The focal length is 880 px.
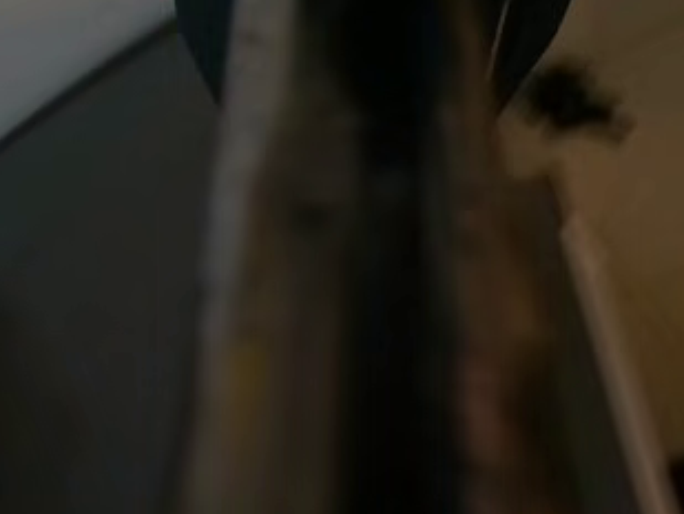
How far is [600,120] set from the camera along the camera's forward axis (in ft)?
3.193

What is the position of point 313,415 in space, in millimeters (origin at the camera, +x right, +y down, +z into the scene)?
(-2, 10, 52)

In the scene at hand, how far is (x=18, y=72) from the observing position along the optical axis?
0.885m

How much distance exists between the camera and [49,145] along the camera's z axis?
874 millimetres

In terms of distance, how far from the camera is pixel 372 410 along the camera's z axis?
52mm

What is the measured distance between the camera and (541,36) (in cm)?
7.1

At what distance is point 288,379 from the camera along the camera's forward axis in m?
0.054

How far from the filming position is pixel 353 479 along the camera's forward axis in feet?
0.165

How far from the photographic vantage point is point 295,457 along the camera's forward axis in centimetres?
5.1

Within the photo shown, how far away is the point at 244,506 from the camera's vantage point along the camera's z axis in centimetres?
5.1
